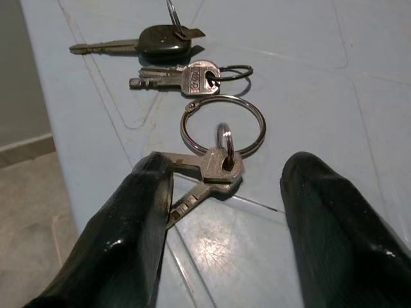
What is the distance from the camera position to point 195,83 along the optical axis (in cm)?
13.6

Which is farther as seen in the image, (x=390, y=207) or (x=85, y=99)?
(x=85, y=99)

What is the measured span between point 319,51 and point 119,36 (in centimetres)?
12.7

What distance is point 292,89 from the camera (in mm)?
142

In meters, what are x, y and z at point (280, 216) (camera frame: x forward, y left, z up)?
(0.100, -0.029, -0.025)

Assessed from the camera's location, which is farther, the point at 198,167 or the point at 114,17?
the point at 114,17

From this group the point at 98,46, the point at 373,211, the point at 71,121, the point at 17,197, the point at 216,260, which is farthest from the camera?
the point at 17,197

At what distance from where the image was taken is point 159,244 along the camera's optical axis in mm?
86

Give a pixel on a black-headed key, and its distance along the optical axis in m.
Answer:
(143, 44), 0.147 m

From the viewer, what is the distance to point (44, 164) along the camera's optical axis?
0.95m

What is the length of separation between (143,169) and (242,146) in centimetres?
4.9

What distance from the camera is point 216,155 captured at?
109mm

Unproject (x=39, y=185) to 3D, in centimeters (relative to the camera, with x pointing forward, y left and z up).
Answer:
(90.2, 56.8, -11.7)

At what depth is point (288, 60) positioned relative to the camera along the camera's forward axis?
0.516 feet

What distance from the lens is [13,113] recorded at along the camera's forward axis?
33.08 inches

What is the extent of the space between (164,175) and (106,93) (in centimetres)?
7.2

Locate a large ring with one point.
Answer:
(222, 126)

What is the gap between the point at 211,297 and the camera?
84 mm

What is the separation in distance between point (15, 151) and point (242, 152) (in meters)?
1.05
